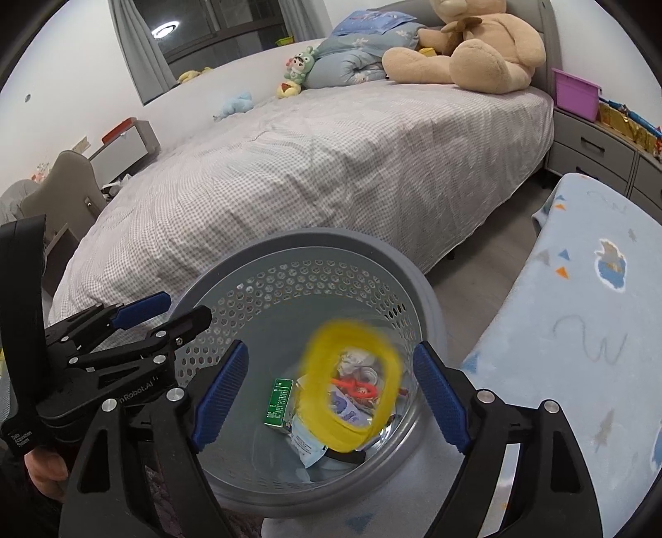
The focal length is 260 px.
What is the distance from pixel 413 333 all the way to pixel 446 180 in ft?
1.381

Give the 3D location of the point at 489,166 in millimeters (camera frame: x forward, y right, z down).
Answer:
(536, 420, -295)

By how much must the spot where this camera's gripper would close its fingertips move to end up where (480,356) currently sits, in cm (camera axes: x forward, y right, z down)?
(2.5, 10.6, 2.1)

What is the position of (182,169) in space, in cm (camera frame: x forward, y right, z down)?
(50.7, -36.9, -26.4)

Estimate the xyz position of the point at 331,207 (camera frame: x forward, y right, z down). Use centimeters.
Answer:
(38.3, -0.1, -10.7)

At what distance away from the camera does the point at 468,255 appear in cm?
76.1

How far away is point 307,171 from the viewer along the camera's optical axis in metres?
0.340

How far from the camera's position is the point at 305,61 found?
1079 millimetres

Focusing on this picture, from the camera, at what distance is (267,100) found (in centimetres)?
131.9

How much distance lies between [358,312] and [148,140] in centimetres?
139.3

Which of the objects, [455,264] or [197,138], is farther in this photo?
[197,138]

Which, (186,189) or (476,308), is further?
(476,308)

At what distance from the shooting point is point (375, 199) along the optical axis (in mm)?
417

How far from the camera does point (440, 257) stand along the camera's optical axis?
0.634m

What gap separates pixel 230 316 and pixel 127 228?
0.945ft

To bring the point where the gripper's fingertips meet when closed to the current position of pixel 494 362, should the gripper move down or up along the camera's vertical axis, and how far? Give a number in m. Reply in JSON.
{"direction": "down", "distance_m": 0.025}

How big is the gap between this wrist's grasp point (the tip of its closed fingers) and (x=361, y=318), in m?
0.175

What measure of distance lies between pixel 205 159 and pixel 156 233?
289 mm

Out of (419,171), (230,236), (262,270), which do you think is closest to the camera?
(262,270)

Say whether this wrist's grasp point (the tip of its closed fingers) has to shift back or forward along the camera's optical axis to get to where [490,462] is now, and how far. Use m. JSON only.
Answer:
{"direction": "back", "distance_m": 0.086}

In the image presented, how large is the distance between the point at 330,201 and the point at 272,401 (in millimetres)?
316

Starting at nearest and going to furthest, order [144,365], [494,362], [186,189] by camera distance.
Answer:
[144,365] → [494,362] → [186,189]

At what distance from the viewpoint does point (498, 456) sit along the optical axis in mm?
44

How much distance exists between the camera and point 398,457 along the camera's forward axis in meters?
0.107

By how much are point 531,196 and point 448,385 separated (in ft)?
4.200

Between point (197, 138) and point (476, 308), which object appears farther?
point (197, 138)

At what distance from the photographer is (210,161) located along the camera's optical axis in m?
0.457
